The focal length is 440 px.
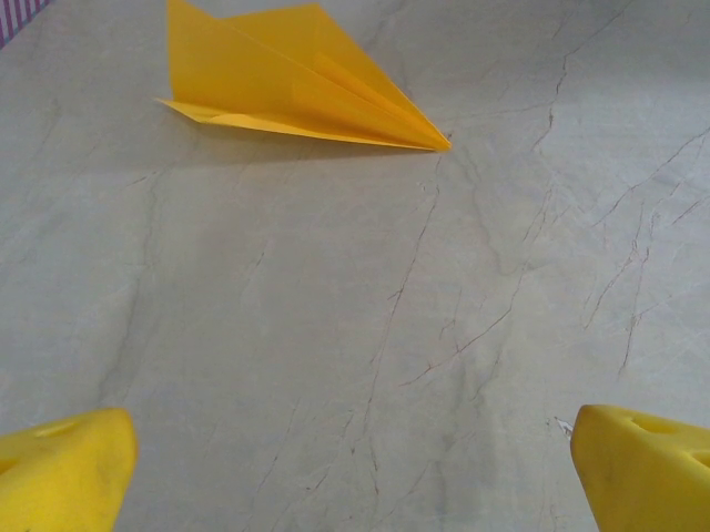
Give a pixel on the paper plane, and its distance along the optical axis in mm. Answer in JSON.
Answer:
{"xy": [300, 83], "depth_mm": 249}

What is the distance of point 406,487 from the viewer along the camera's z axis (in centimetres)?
17.8

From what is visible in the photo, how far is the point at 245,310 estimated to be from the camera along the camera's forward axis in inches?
9.01

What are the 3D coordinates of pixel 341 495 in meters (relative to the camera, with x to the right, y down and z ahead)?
(-0.003, 0.096, 0.183)

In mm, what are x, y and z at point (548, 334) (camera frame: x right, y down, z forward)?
(88, 29, 190)

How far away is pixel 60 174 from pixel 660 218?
1.214ft

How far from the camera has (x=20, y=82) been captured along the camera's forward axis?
1.213 ft

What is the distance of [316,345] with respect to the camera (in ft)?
0.697

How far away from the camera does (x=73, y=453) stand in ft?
0.245

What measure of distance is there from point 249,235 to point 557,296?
0.535ft

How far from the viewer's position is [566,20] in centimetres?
26.0

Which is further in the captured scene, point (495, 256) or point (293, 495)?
point (495, 256)

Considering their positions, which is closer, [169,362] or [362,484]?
[362,484]

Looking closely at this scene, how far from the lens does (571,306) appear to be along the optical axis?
192 mm

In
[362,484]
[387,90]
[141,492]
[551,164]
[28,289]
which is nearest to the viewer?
[362,484]

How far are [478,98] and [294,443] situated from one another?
211 mm

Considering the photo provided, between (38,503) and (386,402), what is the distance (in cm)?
14.5

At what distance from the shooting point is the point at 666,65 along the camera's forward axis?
231 millimetres
